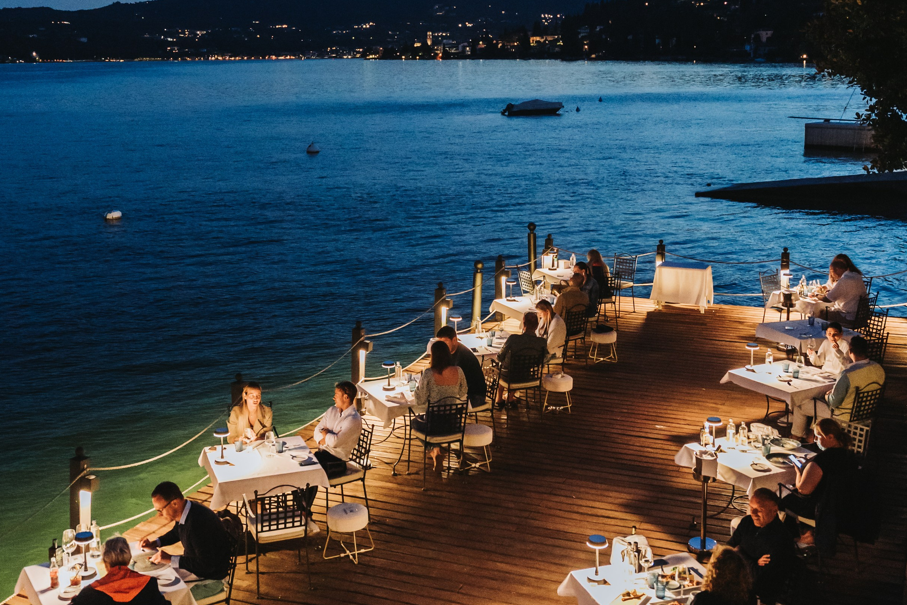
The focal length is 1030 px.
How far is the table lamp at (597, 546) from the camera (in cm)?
702.5
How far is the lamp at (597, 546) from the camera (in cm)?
702.5
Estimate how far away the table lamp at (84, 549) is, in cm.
653.7
